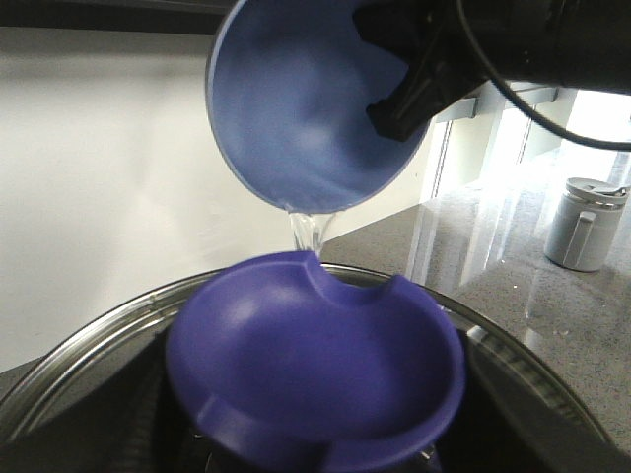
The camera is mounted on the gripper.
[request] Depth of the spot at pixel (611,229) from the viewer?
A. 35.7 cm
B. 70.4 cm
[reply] B
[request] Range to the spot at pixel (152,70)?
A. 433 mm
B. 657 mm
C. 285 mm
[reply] A
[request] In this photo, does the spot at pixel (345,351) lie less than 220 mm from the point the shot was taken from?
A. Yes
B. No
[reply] A
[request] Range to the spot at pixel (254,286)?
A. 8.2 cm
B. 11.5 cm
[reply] B
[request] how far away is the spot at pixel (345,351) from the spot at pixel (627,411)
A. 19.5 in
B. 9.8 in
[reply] A
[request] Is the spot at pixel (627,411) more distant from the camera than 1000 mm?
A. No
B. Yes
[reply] A
